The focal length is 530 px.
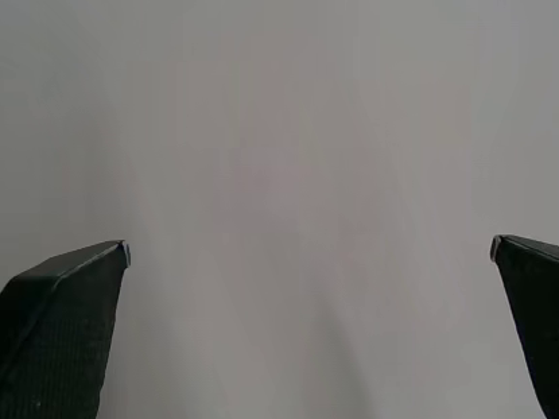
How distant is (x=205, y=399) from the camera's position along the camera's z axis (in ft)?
0.51

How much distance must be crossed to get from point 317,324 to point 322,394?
0.070ft

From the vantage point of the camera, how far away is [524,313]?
0.09 metres

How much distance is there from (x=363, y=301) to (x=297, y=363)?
1.17 inches

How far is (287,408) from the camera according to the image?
15.9 centimetres

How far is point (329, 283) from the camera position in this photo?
175mm

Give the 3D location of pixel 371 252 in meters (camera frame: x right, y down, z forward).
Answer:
(0.031, 0.015, 0.180)

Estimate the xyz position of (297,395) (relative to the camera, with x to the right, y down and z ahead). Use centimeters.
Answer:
(0.5, 5.7, 16.1)

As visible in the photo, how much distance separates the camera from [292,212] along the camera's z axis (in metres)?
0.18

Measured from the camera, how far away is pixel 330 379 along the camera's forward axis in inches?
6.46

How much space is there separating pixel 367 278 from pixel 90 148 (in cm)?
10.0

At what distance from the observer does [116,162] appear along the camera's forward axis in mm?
173

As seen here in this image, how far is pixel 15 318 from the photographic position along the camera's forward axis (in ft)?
0.22

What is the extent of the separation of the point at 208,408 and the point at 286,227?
2.46 inches

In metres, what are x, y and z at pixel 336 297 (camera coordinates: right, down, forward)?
(0.019, 0.029, 0.173)

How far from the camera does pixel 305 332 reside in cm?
16.8
